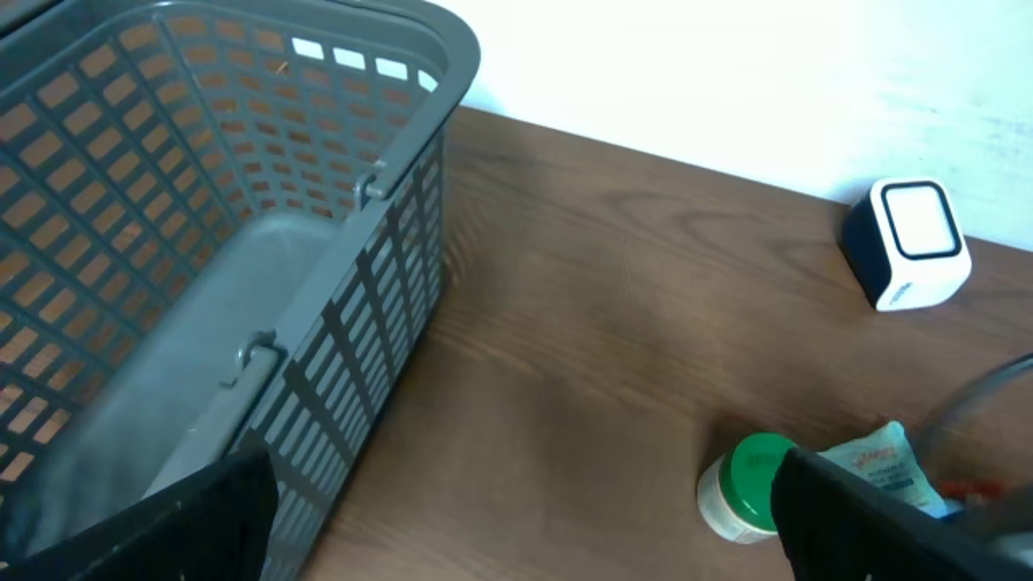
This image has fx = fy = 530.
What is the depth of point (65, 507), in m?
0.407
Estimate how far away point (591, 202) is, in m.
0.629
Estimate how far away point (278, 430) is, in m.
0.256
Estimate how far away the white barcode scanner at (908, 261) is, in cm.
55.4
